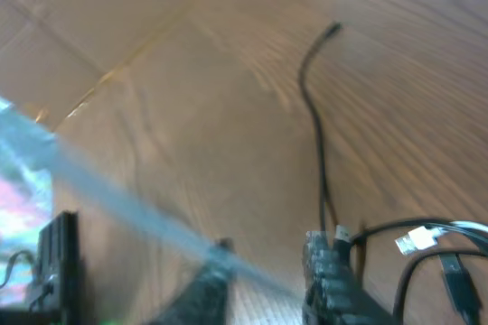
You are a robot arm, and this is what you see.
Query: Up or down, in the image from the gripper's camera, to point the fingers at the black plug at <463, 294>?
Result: down
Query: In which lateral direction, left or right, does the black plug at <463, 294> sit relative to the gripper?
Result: right
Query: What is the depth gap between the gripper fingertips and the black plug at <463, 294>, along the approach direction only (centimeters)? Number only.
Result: 7.8
